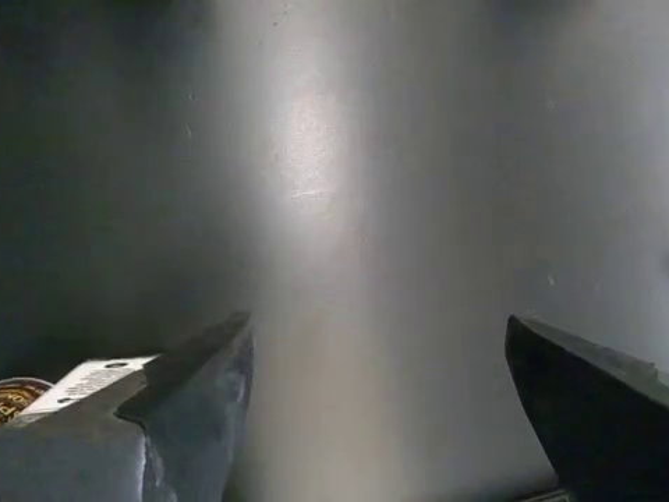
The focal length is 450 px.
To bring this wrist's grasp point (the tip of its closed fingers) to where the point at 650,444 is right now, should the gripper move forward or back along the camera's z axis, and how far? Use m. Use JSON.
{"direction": "back", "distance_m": 0.046}

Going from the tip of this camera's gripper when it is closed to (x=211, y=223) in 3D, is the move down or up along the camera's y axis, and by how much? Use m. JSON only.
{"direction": "up", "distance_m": 0.033}

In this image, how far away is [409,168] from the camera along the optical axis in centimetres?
24.9

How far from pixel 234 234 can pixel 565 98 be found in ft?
0.699

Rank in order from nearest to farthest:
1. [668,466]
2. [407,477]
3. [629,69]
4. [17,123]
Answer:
[668,466] < [17,123] < [407,477] < [629,69]

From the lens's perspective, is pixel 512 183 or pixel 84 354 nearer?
pixel 84 354

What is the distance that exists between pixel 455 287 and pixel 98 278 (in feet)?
0.607

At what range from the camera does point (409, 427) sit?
0.249 m

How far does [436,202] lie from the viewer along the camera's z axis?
253 mm

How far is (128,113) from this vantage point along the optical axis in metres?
0.216

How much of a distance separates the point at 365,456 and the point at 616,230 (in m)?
0.207

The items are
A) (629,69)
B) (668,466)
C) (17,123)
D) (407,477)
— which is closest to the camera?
(668,466)

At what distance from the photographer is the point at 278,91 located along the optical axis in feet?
0.763

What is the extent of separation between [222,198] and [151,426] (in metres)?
0.177

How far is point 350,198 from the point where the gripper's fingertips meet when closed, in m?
0.140

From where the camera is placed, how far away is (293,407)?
0.769ft

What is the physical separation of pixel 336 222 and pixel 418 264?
0.052 m

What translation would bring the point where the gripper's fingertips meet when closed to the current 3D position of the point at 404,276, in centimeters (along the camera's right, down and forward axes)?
(2.7, -0.5, 13.9)

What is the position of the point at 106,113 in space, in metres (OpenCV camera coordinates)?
(-0.108, -0.065, 0.214)

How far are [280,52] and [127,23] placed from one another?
7.4cm

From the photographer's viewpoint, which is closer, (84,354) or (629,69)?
(84,354)

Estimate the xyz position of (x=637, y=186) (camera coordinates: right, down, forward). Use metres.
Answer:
(0.194, -0.042, 0.285)

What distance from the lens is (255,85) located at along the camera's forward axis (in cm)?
23.0

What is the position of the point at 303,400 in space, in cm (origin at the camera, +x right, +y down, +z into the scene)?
(-1.6, 7.8, 23.6)

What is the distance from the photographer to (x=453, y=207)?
255 mm

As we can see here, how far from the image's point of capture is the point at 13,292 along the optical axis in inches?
8.09

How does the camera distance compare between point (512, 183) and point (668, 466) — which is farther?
point (512, 183)
